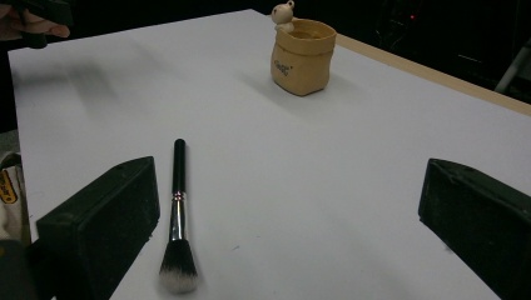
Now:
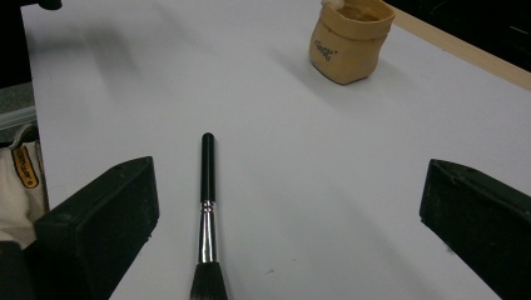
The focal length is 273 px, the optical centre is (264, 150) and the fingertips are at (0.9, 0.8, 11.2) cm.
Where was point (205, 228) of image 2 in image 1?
[175, 213]
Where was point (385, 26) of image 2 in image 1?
[329, 43]
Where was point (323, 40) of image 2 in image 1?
[280, 59]
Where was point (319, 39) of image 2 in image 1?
[277, 58]
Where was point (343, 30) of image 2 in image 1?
[294, 48]
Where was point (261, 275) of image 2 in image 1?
[229, 251]
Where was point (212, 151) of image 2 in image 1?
[183, 154]
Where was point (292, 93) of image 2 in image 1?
[257, 105]
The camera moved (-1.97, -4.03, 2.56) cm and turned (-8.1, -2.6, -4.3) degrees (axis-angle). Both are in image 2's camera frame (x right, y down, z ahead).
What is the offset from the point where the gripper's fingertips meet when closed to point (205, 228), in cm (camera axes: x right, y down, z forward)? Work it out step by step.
Same point in image 1: (175, 213)
Lens distortion: small
With the camera's turn undone = (175, 213) rotated by (8.1, 2.6, 4.3) degrees = (187, 167)
Shift in y = 167 - 228 = -61 px
Pixels from centre = 167 - 150 = 17 px
Depth = (focal length * move down - pixels from centre * move ahead) / shift = (273 * (-4.03) - 17 * 2.56) / (-61) = (-1100.19 - 43.52) / (-61) = -1143.71 / (-61) = 18.7 cm
Right of the camera = (x - centre x) * depth / focal length = (205 - 264) * 18.7 / 273 = -4.0 cm
Down from the camera = (y - centre y) * depth / focal length = (228 - 150) * 18.7 / 273 = 5.3 cm
From the fingertips = (right, down, depth) - fingertips = (-4.0, 5.3, 18.7) - (0.9, 0.8, 11.2) = (-4.9, 4.5, 7.5) cm
If I closed now, would that point be between the fingertips? no
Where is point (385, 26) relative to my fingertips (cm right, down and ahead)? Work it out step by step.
Same point in image 1: (329, 43)
Lens distortion: small
With the camera's turn undone = (329, 43) rotated by (8.1, 2.6, 4.3) degrees = (357, 0)
Shift in x = 357 - 385 = -28 px
Pixels from centre = 357 - 264 = 93 px
Depth = (focal length * move right - pixels from centre * move ahead) / shift = (273 * (-1.97) - 93 * 2.56) / (-28) = (-537.81 - 238.08) / (-28) = -775.89 / (-28) = 27.7 cm
Right of the camera: about 12.4 cm
Down from the camera: about -12.7 cm
From the fingertips = (right, down, depth) - fingertips = (12.4, -12.7, 27.7) - (0.9, 0.8, 11.2) = (11.5, -13.5, 16.5) cm
If I closed now, would that point be between the fingertips? no
